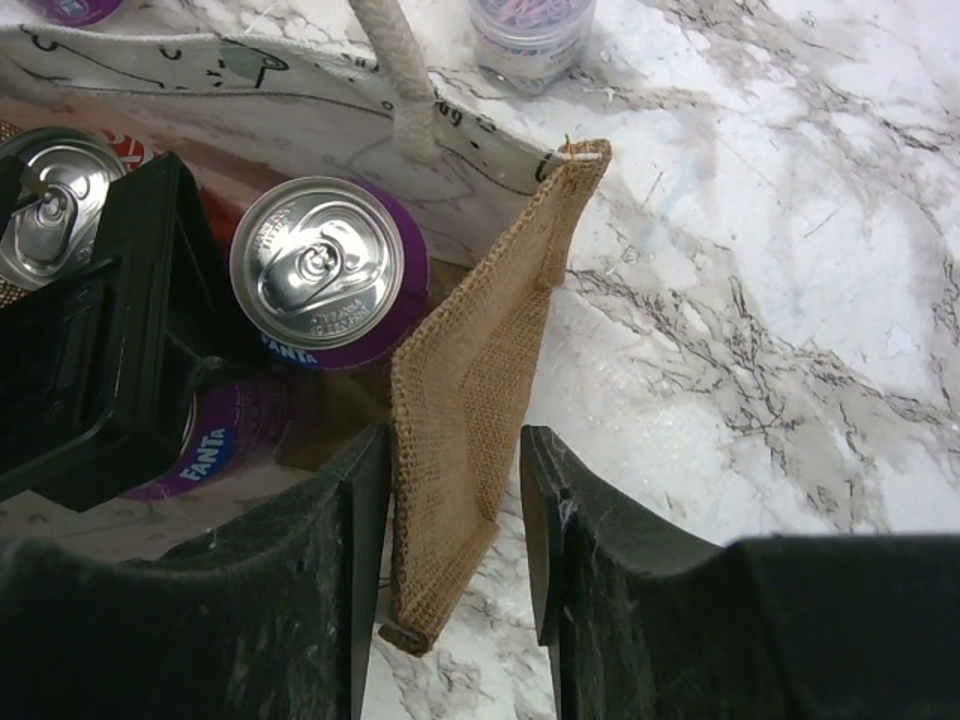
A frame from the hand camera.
The purple beverage can located at 327,254 — how wide is it in reality (cm)?
Answer:
Roughly 6.3 cm
Give me the depth of the purple beverage can located at 327,254. (Unit: cm)
Answer:
Roughly 18.4 cm
